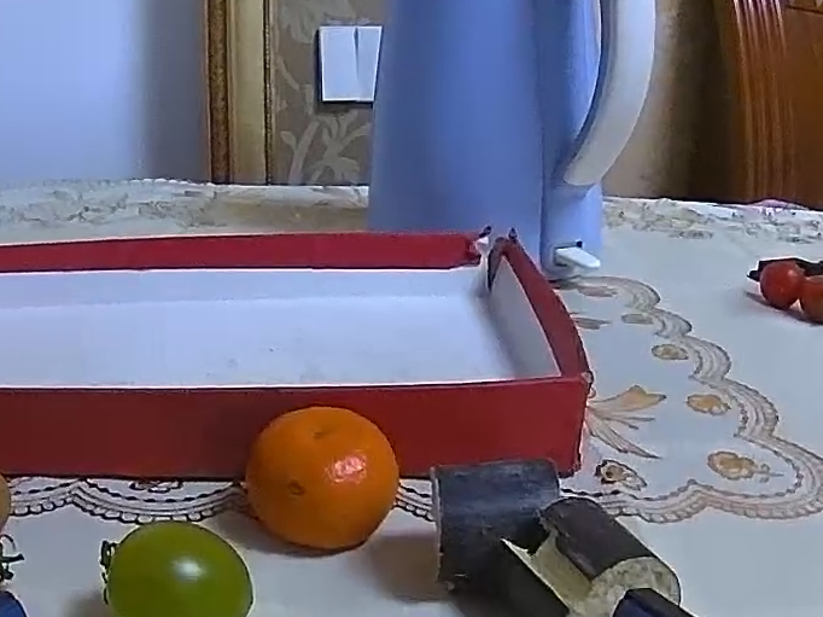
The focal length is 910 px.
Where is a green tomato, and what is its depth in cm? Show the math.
Pixel: (179, 588)
Edges: (103, 589), (252, 589)
Size in the image = 252 - 103 = 149 px
Physical size: about 3.6 cm
Distance from the camera = focal length * physical size / size in the image = 910 * 3.6 / 149 = 22.0 cm
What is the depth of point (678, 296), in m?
0.487
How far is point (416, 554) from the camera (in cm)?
25.5
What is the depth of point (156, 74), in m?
1.062
